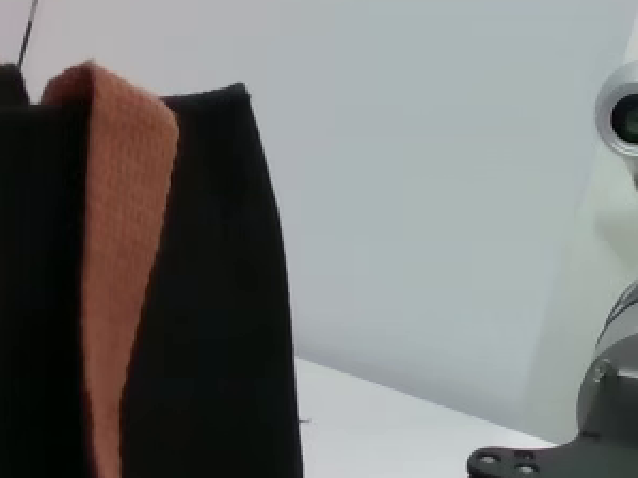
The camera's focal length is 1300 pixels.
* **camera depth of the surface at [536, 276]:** 87.1 centimetres
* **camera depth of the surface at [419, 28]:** 87.1 centimetres
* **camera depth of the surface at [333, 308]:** 91.2 centimetres
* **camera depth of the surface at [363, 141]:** 89.2 centimetres
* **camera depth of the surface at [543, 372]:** 89.6 centimetres
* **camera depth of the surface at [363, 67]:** 88.5 centimetres
